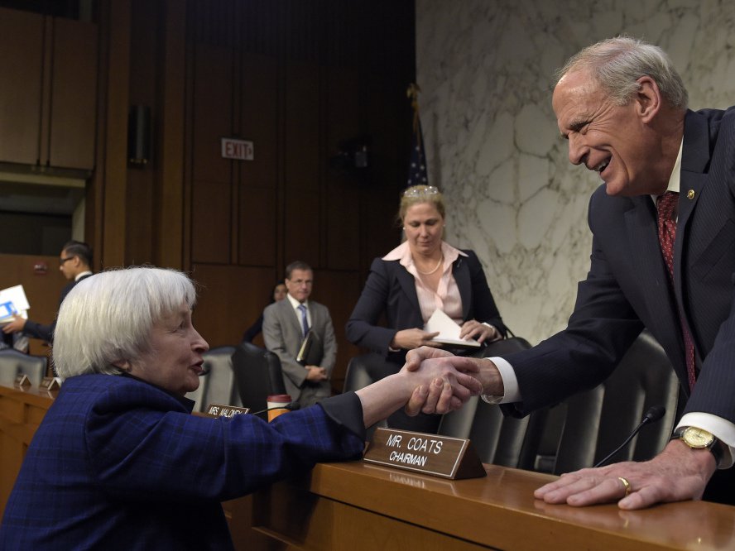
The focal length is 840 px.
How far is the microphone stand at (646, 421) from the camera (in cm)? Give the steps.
Opposite edges: (594, 467), (663, 406)
Real size ≈ 16.7 cm
Size in the image = √((663 - 594)² + (467 - 406)²) = 92 px
Distance = focal length × real size / size in the image = 840 × 16.7 / 92 = 152.5 cm
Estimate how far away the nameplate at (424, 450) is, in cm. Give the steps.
Opposite edges: (363, 454), (486, 473)
Real size ≈ 22.2 cm
Size in the image = √((486 - 363)² + (473 - 454)²) = 124 px
Distance = focal length × real size / size in the image = 840 × 22.2 / 124 = 150.4 cm
